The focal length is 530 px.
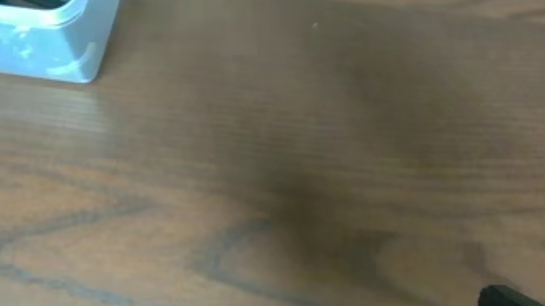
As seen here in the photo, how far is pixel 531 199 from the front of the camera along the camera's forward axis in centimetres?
37.3

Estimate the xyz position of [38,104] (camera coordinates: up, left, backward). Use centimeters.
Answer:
(3.4, 16.5, -35.4)

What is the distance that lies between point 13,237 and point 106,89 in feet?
0.386

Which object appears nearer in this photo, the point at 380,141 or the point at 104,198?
the point at 104,198

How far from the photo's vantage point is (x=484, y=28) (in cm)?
42.1

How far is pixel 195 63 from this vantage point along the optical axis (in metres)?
0.381

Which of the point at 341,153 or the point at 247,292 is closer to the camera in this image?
the point at 247,292

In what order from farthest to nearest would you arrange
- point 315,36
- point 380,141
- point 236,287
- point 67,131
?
point 315,36
point 380,141
point 67,131
point 236,287

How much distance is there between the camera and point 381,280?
1.117ft

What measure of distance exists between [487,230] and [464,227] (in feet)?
0.048

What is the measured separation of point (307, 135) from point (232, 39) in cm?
9.3

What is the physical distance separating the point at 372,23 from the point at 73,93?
23.0cm

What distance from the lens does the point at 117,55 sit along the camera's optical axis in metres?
0.376

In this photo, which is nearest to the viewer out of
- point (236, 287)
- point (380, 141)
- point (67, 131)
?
point (236, 287)

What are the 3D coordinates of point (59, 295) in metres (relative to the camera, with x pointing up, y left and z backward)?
(-0.087, 0.130, -0.311)

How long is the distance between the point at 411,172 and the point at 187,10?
0.664 feet

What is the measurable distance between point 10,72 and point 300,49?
8.22 inches

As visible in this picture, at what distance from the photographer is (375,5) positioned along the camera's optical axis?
41.8cm

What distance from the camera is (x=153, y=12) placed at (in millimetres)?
393

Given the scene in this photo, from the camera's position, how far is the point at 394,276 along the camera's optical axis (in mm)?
342

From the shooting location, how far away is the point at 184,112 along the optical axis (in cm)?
36.5

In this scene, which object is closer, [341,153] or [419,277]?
[419,277]

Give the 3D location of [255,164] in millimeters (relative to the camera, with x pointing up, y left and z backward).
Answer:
(-7, 12, -358)
